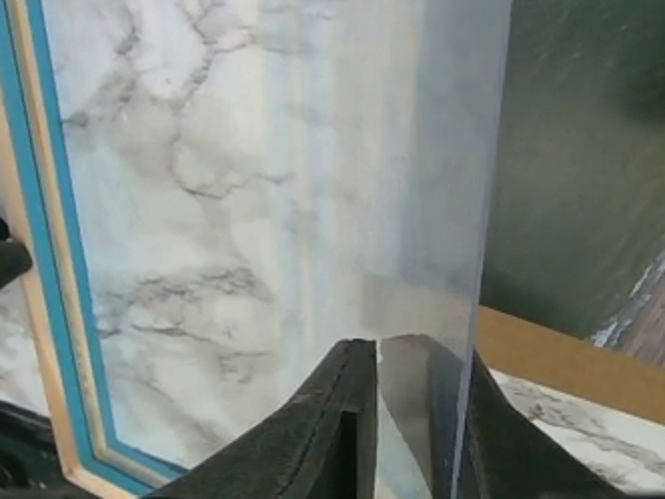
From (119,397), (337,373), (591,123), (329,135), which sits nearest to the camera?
(337,373)

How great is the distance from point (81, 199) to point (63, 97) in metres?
0.045

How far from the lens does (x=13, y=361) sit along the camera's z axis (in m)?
0.445

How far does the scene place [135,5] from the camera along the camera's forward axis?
0.961 ft

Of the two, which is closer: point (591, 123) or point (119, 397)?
point (591, 123)

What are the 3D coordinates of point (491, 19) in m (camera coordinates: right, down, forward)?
(0.044, -0.063, 0.211)

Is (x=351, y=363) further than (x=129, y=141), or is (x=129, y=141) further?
(x=129, y=141)

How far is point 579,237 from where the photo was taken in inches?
8.74

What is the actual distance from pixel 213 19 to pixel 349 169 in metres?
0.070

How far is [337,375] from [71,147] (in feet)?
0.838

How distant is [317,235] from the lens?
0.286 meters

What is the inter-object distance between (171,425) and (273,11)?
21.2 cm

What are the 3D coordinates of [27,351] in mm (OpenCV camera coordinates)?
(-158, 53, 432)

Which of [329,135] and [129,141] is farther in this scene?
[129,141]

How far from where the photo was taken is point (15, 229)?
1.194 ft

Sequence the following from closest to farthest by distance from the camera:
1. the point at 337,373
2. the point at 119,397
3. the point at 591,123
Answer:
1. the point at 337,373
2. the point at 591,123
3. the point at 119,397

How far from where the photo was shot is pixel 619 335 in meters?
0.226

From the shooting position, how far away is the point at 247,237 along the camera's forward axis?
30.6 centimetres

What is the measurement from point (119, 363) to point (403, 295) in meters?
0.176

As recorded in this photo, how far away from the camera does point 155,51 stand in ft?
0.971

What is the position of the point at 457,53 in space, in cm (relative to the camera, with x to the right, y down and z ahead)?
(3.6, -5.6, 22.1)

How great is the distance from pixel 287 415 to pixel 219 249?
21.8cm

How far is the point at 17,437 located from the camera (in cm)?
47.8
